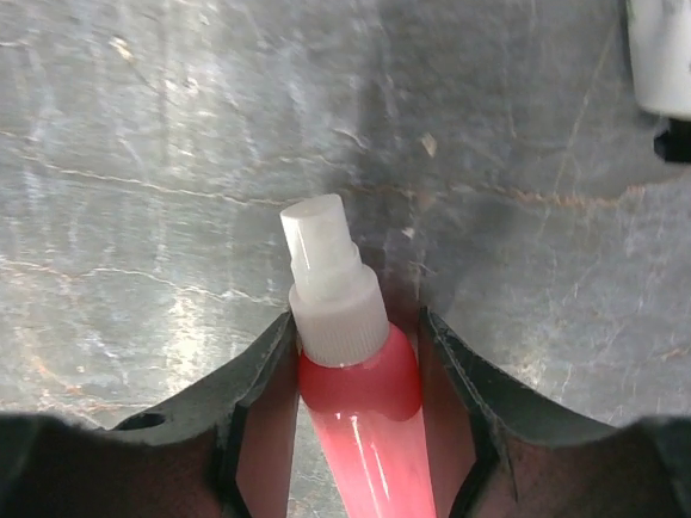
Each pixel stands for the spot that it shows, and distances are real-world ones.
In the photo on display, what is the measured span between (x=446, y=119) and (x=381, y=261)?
4.2 cm

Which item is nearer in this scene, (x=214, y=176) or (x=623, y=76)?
(x=623, y=76)

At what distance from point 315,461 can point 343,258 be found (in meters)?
0.10

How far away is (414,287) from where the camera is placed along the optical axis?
0.14 meters

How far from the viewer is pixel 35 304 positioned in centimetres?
16.1

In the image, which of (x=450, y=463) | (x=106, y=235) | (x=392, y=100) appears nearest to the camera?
(x=450, y=463)

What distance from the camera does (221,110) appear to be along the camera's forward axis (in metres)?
0.12

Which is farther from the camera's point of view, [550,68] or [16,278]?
[16,278]

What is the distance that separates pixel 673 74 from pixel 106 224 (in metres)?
0.14

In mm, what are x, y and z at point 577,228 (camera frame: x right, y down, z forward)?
(60, -8, 131)

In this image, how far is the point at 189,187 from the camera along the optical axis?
0.14 m

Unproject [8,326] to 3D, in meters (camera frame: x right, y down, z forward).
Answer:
(-0.107, 0.021, 0.167)

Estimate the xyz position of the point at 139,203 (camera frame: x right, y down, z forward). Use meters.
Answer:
(-0.054, -0.015, 0.138)

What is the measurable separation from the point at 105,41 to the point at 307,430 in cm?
13.4

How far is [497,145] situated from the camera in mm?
121

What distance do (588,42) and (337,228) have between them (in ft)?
0.22

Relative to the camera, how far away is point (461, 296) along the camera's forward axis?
0.14 m

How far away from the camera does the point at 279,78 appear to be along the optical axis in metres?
0.12

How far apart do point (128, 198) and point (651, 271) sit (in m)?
0.14

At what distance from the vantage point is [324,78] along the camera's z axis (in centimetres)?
11.7

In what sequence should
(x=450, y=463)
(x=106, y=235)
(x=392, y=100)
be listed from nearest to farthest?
(x=450, y=463), (x=392, y=100), (x=106, y=235)

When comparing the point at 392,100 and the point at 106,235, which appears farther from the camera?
the point at 106,235

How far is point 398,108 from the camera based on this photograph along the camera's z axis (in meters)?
0.12
